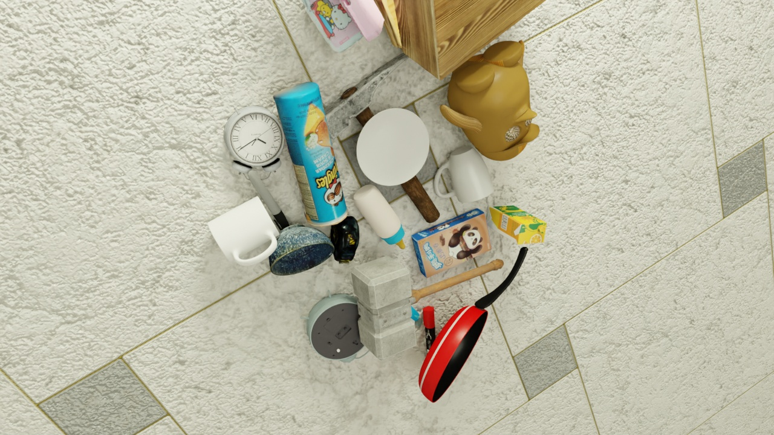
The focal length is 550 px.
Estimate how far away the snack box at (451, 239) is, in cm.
109.2
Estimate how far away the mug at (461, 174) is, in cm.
103.7
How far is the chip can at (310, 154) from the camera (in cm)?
89.5
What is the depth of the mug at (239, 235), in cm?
89.7
